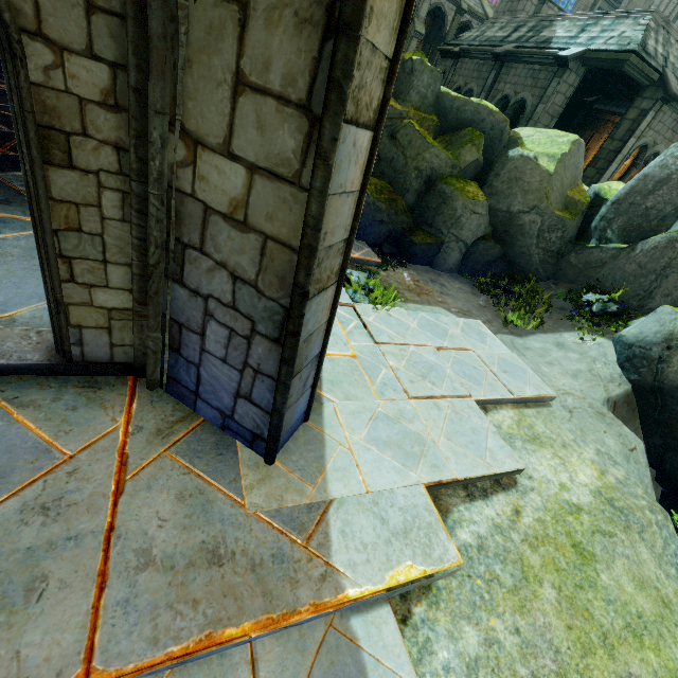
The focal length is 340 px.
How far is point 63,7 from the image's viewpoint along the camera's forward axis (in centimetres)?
180

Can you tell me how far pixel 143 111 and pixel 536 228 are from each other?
9799mm

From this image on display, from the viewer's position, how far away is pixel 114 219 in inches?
98.3

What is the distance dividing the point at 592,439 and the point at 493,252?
5938 mm

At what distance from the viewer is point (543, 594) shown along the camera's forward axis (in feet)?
10.6

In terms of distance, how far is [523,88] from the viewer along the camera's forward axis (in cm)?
1470

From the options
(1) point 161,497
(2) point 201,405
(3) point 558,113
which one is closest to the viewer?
(1) point 161,497

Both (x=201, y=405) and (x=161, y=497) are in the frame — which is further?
(x=201, y=405)

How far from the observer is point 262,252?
2.21 meters

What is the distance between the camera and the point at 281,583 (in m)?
2.43

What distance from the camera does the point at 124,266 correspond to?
2732mm

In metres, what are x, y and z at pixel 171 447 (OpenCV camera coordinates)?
(-1.46, 0.94, 2.95)

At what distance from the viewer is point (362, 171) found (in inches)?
90.2

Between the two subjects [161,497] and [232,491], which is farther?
[232,491]

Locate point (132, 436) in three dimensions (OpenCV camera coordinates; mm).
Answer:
(-1771, 842, 2914)

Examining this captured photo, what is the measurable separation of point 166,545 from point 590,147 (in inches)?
1239

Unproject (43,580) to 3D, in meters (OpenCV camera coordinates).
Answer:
(-1.78, 1.46, 2.05)

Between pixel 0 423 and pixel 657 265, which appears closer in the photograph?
pixel 0 423

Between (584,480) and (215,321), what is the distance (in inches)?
209

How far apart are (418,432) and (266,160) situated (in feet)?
11.0

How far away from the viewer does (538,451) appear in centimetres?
490

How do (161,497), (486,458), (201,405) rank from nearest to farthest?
(161,497)
(201,405)
(486,458)

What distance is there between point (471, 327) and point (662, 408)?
370cm
